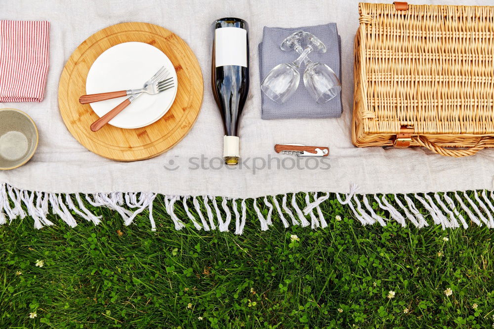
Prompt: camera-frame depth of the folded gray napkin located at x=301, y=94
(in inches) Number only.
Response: 39.5

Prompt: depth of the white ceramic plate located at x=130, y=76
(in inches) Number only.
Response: 39.1

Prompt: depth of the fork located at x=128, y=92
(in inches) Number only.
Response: 38.3

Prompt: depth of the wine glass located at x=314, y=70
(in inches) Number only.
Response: 37.9

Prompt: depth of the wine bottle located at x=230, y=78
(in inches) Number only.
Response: 38.8

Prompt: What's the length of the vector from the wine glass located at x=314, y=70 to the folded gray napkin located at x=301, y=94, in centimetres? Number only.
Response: 6.2

